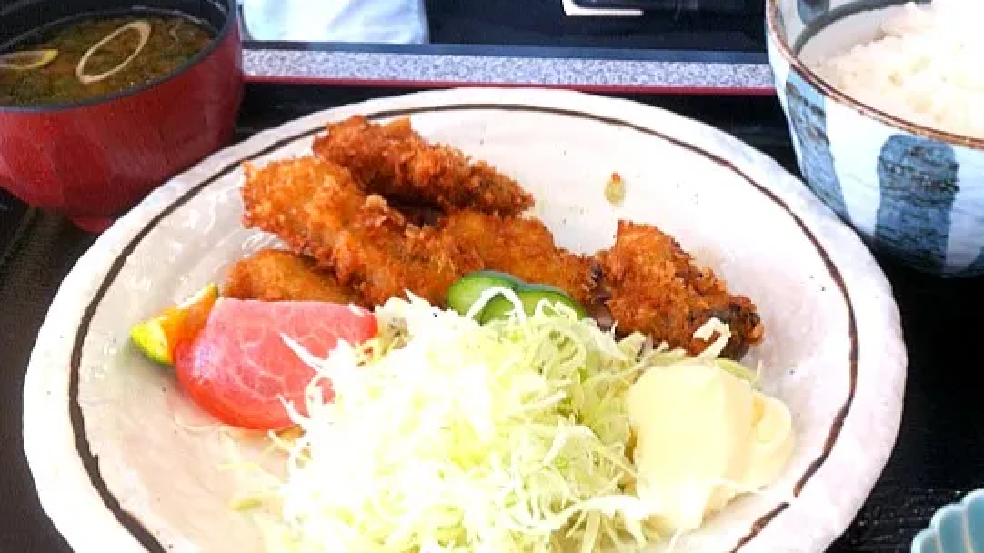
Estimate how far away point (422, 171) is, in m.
0.411
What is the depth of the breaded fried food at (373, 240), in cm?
39.1
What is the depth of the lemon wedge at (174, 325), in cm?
36.3
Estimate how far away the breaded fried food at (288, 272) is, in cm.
38.5
